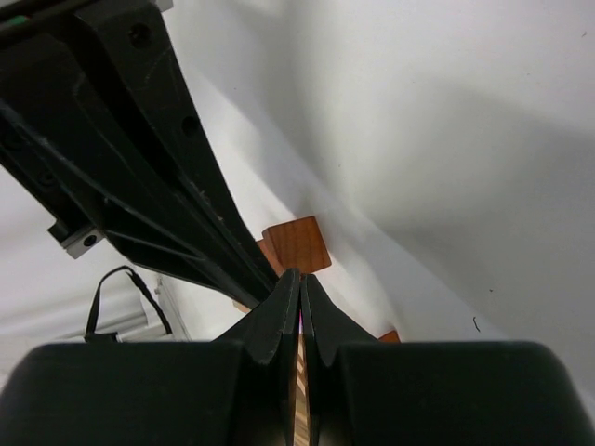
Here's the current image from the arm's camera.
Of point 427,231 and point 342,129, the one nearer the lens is point 427,231.
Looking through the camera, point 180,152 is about 5.2in away.
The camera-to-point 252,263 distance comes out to 5.8in.
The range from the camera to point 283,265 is 7.3in.
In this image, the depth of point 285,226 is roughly 7.6in.
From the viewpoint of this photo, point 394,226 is 6.1in away.
